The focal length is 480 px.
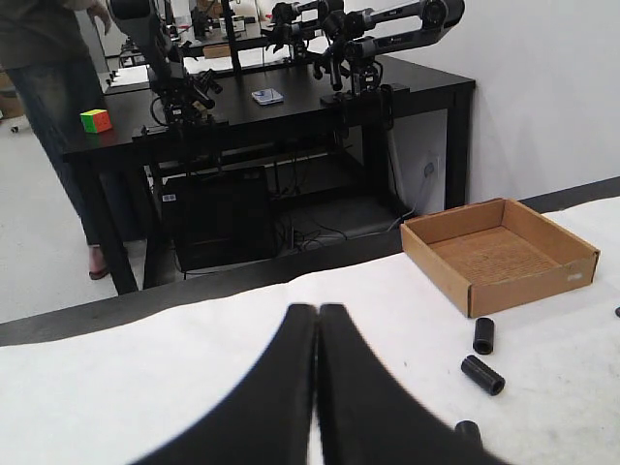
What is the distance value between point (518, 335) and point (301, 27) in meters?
1.85

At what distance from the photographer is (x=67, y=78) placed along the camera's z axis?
5.591 ft

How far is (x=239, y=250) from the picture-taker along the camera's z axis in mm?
1990

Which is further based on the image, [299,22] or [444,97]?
[299,22]

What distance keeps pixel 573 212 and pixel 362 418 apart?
2.241 ft

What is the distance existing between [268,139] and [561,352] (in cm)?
104.1

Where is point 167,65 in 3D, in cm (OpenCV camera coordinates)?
(-35.5, -36.2, 118.9)

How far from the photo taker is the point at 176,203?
6.161 ft

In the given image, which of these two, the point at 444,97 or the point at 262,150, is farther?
the point at 262,150

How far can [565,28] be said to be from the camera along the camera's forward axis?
3.556 ft

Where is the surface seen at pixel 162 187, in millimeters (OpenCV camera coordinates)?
(-603, -99, 1947)

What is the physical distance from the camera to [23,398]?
456mm

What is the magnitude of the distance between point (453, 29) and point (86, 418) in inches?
57.54

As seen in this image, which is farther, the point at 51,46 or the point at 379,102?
the point at 51,46

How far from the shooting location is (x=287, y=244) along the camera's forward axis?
2.11m

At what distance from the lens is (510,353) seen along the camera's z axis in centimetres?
43.9

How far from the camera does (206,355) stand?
0.48 metres

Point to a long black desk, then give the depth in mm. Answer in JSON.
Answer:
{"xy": [291, 103], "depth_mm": 1477}
